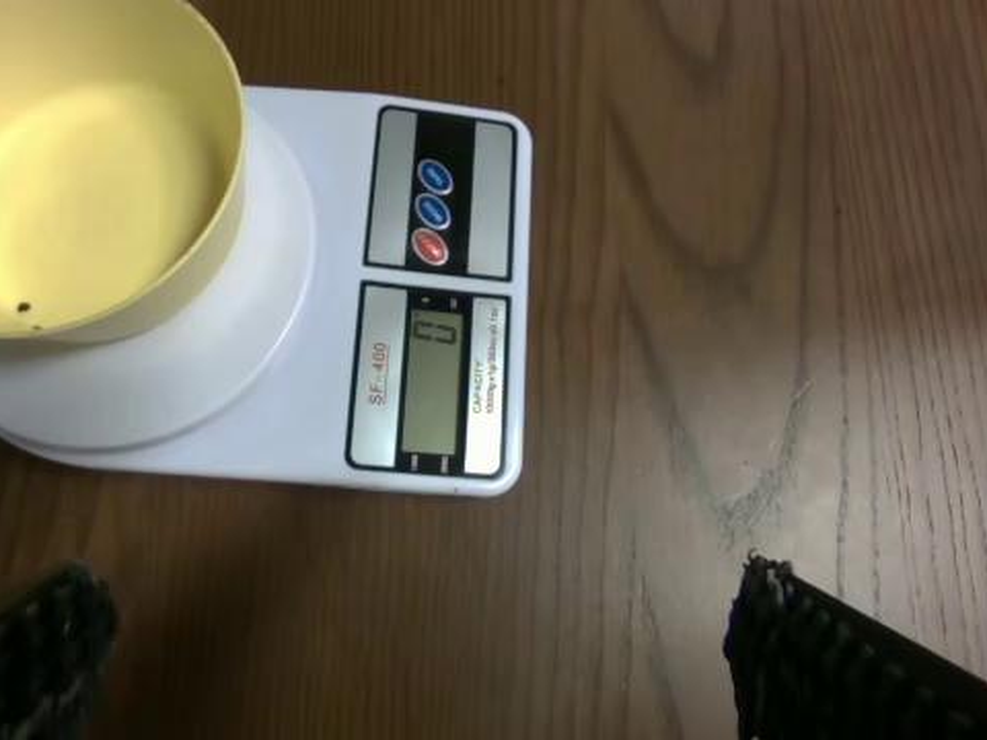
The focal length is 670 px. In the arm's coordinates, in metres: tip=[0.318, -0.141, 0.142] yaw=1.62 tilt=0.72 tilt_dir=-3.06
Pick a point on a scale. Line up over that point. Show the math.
Scale: at (443, 268)
Where the gripper would land: (433, 572)
Error right in the image ≈ 0.003 m
Error up in the image ≈ 0.110 m
Image right, in the arm's axes = (cos(yaw), sin(yaw)) = (cos(1.62), sin(1.62)) = (-0.049, 0.999)
Image up, in the arm's axes = (-sin(yaw), cos(yaw)) = (-0.999, -0.049)
Move = error right · image right + error up · image up = 0.003 · (-0.049, 0.999) + 0.110 · (-0.999, -0.049) = (-0.110, -0.002) m
New position = tip + move = (0.318, -0.141) + (-0.110, -0.002) = (0.208, -0.143) m
Distance to move = √((-0.110)² + (-0.002)²) = 0.110 m
Lined up already (within 0.02 m)? 0.110 ≥ 0.02, so no
